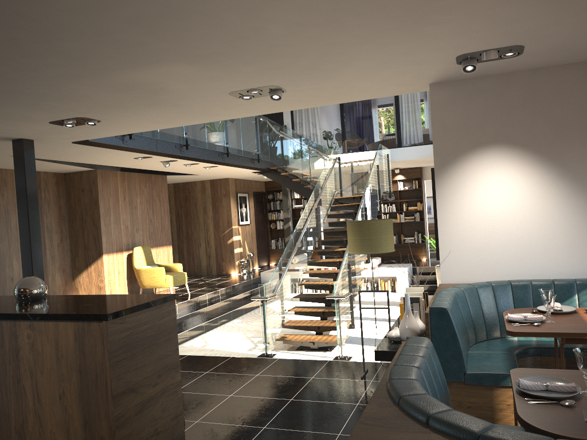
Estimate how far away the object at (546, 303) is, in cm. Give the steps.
Edges: (551, 289), (549, 318)
Real size ≈ 22.4 cm
Size in pixels = √((551 - 549)² + (318 - 289)²) = 29 px
Focal length ≈ 510 px
Distance = focal length · real size / size in pixels = 510 · 22.4 / 29 = 393.9 cm
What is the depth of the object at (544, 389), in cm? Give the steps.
Edges: (515, 386), (581, 392)
Real size ≈ 29.5 cm
Size in pixels = √((581 - 515)² + (392 - 386)²) = 66 px
Distance = focal length · real size / size in pixels = 510 · 29.5 / 66 = 228.0 cm
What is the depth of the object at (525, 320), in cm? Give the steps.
Edges: (506, 319), (545, 319)
Real size ≈ 28.2 cm
Size in pixels = 545 - 506 = 39 px
Distance = focal length · real size / size in pixels = 510 · 28.2 / 39 = 368.8 cm
